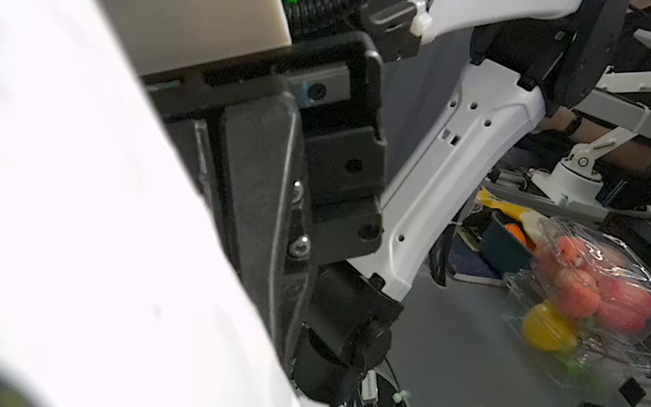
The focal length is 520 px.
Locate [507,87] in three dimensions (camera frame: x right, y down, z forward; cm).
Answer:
(13.9, -8.3, 43.0)

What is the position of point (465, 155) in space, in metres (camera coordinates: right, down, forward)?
(0.110, -0.035, 0.440)

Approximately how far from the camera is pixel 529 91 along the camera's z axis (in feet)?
1.393

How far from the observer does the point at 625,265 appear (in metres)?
0.720

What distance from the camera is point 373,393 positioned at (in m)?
0.556

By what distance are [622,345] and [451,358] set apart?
216 millimetres

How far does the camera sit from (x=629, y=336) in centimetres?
68.5

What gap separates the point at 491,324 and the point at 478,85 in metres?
0.426

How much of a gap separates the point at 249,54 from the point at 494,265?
811mm

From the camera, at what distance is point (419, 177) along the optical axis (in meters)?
0.450

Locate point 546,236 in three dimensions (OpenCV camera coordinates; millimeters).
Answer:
(303, 47, 767)

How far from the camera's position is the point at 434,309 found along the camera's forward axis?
750 mm

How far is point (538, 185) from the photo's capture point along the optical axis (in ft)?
4.509

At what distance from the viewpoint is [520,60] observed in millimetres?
426

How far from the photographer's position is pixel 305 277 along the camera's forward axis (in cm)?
16.3
